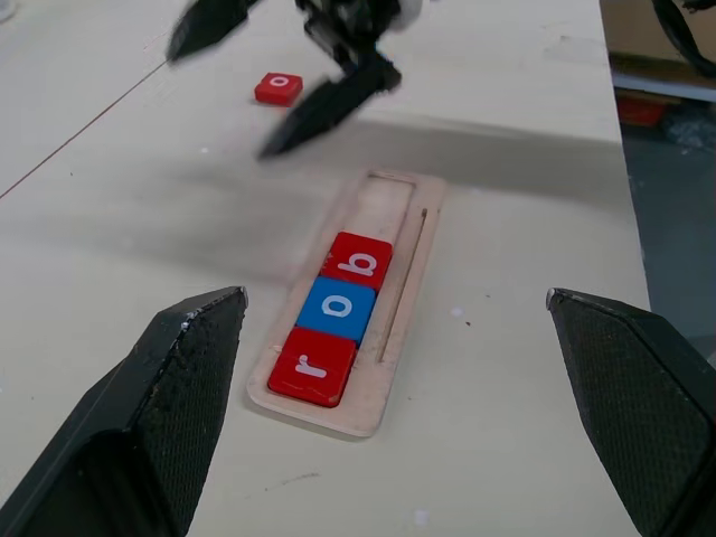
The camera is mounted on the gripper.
- is the camera less than 70 mm away from the surface at (x=480, y=426)
True or false?
- False.
- is the camera less than 100 mm away from the surface at (x=680, y=415)
True or false?
- True.
- is the camera less than 400 mm away from the surface at (x=275, y=481)
True or false?
- True.
- is the camera less than 100 mm away from the surface at (x=190, y=361)
True or false?
- True.
